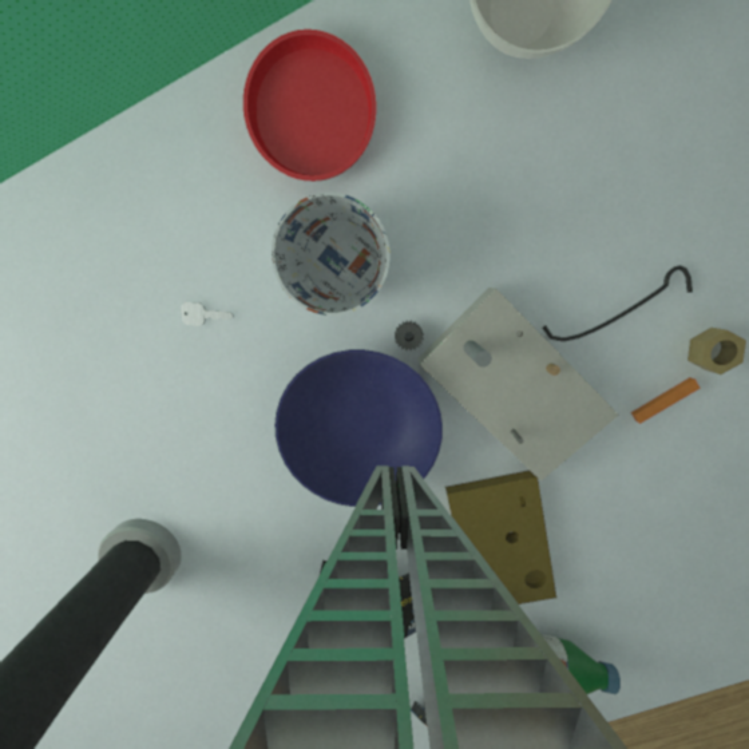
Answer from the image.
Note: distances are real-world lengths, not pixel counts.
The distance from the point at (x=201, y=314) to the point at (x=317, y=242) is 14.0cm.
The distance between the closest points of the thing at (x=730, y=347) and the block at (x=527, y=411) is 9.1cm.
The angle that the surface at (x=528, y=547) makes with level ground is 0°.
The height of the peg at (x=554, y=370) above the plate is 1.0cm.
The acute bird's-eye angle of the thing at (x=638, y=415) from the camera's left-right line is 36°.
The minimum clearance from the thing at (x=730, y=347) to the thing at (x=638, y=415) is 1.3cm.
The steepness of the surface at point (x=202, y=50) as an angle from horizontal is 90°.
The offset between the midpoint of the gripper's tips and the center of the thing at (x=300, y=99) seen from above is 21.5cm.
